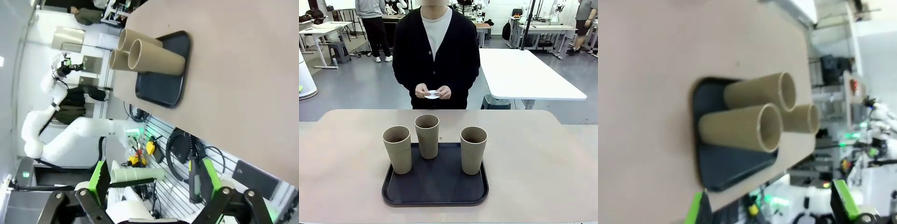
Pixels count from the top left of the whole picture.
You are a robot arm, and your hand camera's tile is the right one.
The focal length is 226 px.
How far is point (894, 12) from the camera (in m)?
3.32
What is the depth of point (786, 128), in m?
0.62
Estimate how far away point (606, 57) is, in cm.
30.2
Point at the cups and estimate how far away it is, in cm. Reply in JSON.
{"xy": [744, 128], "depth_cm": 38.1}
